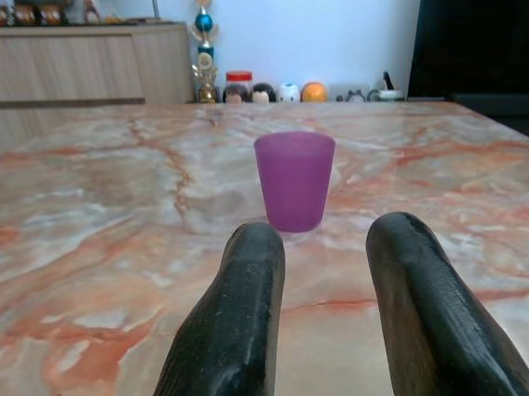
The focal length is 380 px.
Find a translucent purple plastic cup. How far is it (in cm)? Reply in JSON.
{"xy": [294, 160], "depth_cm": 31.7}
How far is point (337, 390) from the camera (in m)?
0.21
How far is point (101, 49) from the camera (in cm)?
93.2
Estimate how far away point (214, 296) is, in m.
0.07
